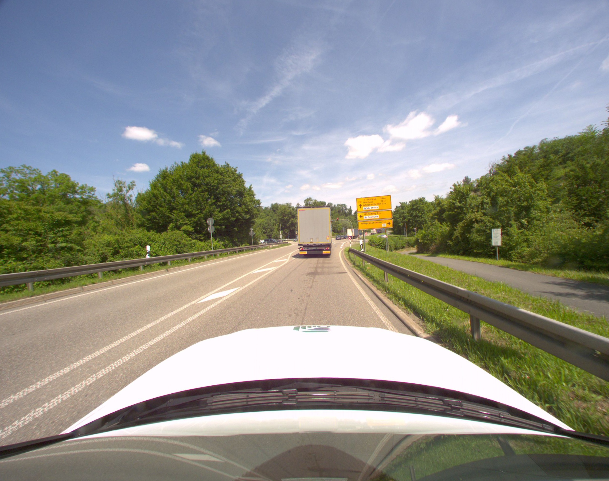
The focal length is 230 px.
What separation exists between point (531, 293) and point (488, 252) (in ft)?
37.7

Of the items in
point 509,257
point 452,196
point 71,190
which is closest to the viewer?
point 509,257

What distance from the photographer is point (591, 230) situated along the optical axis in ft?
30.5

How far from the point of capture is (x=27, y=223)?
357 inches

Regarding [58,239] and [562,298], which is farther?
[58,239]

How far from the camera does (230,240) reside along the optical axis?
2641 centimetres

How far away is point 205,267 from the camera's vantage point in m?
12.9

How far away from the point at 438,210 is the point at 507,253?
50.7ft

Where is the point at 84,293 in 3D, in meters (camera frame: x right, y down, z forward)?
(-6.77, 1.63, 6.89)

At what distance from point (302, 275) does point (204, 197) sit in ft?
53.4

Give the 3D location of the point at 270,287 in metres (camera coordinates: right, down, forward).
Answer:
(-1.20, 1.51, 7.21)

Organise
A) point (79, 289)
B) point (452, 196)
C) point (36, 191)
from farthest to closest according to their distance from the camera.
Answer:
point (36, 191), point (452, 196), point (79, 289)

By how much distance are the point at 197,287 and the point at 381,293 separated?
19.0ft

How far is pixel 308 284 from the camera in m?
7.61

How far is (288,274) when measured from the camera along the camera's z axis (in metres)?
9.70

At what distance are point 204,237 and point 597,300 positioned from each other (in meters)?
24.1

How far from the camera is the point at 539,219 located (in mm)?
13883

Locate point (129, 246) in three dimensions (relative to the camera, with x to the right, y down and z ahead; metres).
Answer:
(-9.21, 0.36, 11.72)

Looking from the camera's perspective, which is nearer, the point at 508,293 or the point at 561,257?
the point at 508,293

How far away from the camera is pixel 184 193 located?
22.6 meters

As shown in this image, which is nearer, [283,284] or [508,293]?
[508,293]

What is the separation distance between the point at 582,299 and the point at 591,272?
13.7 feet

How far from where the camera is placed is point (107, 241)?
37.5 feet
